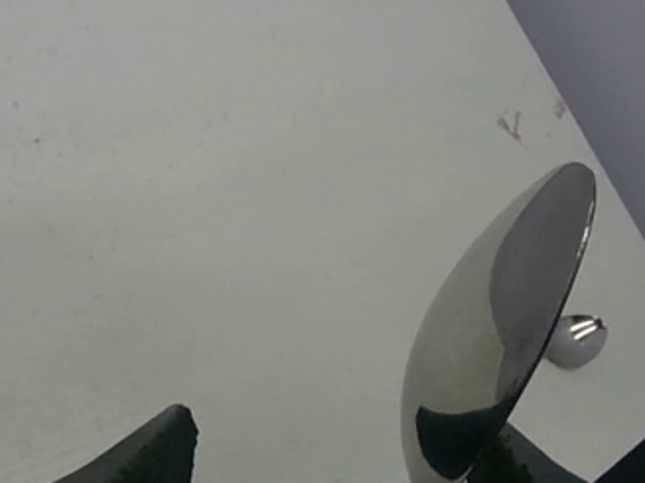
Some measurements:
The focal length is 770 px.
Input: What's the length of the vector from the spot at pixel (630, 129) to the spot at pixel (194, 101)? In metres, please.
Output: About 0.416 m
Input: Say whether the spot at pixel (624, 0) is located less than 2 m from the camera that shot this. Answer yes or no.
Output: Yes
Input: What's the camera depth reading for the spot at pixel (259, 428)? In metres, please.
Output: About 0.360 m
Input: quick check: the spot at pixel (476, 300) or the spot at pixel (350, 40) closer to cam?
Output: The spot at pixel (476, 300)
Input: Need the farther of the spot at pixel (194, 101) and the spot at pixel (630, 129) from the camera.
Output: The spot at pixel (630, 129)
